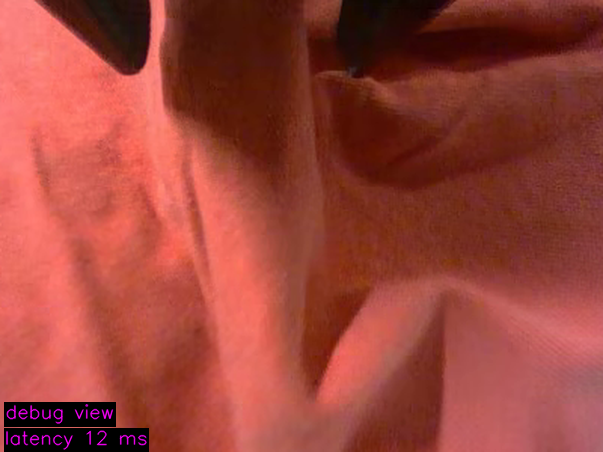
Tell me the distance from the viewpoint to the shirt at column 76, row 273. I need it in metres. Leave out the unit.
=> 0.108
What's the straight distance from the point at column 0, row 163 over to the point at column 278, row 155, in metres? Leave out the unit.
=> 0.072
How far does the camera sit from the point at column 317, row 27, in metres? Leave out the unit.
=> 0.109
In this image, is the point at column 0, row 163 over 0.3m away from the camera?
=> no
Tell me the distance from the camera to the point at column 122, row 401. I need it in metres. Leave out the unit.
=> 0.105
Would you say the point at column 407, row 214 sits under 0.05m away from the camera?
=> no
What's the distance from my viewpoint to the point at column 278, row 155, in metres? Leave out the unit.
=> 0.095
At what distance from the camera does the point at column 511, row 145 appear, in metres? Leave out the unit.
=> 0.104
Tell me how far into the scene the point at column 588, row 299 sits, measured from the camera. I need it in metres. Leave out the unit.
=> 0.098
